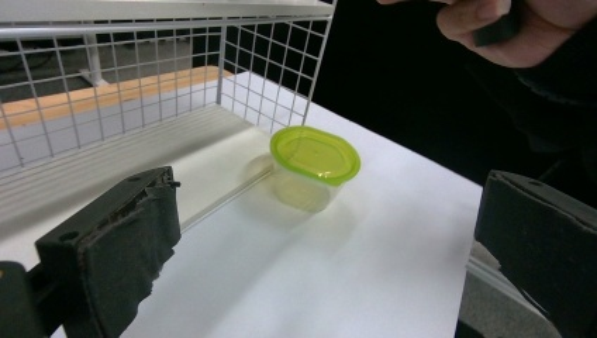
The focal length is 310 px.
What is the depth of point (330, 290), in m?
0.28
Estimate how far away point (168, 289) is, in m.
0.24
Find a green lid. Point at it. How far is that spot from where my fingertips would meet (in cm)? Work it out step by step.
Where the fingertips would meet: pixel (324, 189), depth ≈ 11.4 cm
Green lid: pixel (314, 154), depth ≈ 35.1 cm
Forward = object depth − fingertip depth = 35.1 − 11.4 = 23.7 cm
Right of the fingertips ≈ 0.9 cm
Down from the fingertips ≈ -2.5 cm
Straight-line distance = √(forward² + right² + down²) = √(23.7² + 0.9² + (-2.5)²) = 23.8 cm
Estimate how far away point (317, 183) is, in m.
0.30
